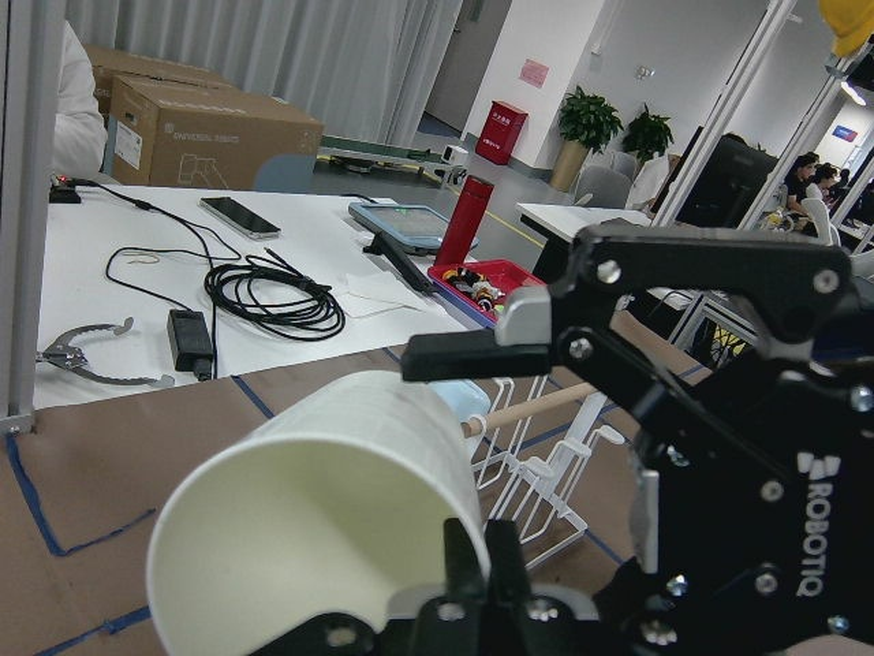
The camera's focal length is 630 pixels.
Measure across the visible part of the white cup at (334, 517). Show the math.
Real size ~ 8.9 cm
Edge pixels: (152, 609), (465, 451)
Apparent size = sqrt((465 - 152)**2 + (609 - 451)**2) = 351 px
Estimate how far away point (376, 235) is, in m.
1.388
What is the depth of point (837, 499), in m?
0.160
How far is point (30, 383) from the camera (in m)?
0.535
